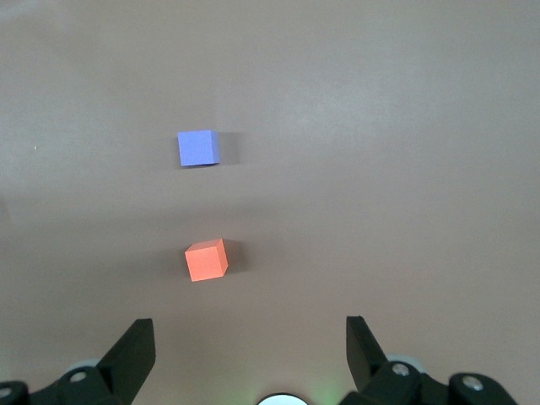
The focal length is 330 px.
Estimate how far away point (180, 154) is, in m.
0.585
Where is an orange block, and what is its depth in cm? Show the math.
Position in the image: (205, 256)
Edge pixels: (188, 264), (226, 256)
Span in the image = √((226 - 188)² + (264 - 256)²) = 39 px
Actual span ≈ 7.4 cm
Distance from the camera = focal length · actual span / span in the image = 330 · 7.4 / 39 = 62.6 cm
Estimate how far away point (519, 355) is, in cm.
69.6
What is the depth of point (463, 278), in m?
0.672
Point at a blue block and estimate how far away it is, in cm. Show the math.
Position in the image: (199, 145)
Edge pixels: (197, 131), (200, 165)
Span in the image = √((200 - 197)² + (165 - 131)²) = 34 px
Actual span ≈ 5.9 cm
Distance from the camera = focal length · actual span / span in the image = 330 · 5.9 / 34 = 57.3 cm
